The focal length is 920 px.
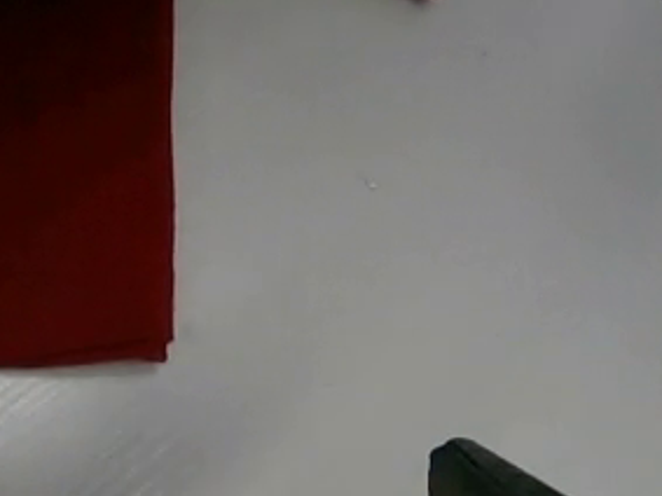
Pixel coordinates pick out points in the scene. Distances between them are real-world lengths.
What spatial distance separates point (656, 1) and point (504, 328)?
0.590ft

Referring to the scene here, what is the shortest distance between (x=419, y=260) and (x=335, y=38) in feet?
0.276

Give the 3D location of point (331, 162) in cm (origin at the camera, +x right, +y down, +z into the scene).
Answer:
(-0.1, -2.8, 31.7)

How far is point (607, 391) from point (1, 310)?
0.708 feet

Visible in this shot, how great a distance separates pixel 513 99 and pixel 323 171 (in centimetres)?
9.2

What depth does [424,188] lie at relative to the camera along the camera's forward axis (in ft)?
1.086

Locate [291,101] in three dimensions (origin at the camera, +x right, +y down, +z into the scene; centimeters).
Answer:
(-1.4, -4.9, 31.7)

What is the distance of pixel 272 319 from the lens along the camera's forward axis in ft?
0.941

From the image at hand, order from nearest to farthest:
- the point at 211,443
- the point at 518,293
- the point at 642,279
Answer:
the point at 211,443 → the point at 518,293 → the point at 642,279

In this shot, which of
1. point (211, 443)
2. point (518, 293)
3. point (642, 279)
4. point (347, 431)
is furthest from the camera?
point (642, 279)

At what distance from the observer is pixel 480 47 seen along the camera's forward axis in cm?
36.5

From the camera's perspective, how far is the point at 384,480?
0.286m

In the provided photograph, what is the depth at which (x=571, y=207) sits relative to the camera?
0.361 m

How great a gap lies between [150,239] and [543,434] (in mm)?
152

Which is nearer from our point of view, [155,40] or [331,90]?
[155,40]

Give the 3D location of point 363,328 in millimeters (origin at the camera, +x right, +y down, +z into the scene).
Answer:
(10, 27, 301)

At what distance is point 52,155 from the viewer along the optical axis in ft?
0.861

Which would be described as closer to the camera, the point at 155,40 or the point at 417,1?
the point at 155,40

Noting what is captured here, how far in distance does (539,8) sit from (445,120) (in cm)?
7.5

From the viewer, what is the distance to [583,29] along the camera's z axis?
396 mm

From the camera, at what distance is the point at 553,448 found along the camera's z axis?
0.321m

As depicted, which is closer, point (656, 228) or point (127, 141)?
point (127, 141)

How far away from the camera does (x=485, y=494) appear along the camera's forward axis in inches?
4.83
